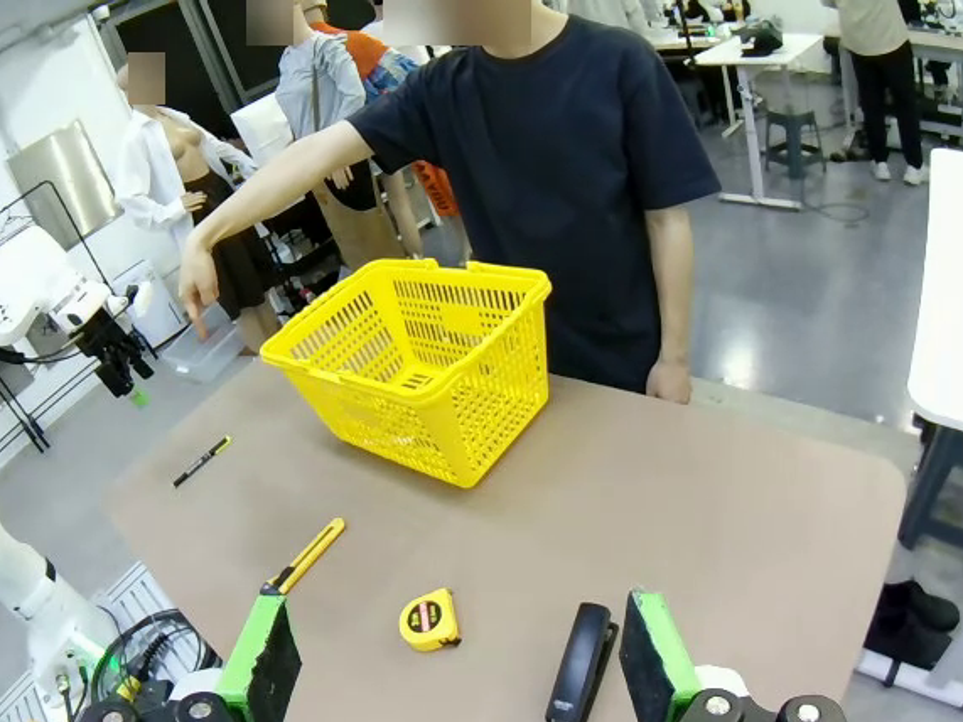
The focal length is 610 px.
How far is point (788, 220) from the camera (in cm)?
282.7
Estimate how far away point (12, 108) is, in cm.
288.8
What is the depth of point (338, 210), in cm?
223.6
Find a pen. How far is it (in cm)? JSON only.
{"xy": [225, 442], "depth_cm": 104.1}
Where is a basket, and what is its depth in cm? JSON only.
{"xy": [415, 358], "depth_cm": 99.7}
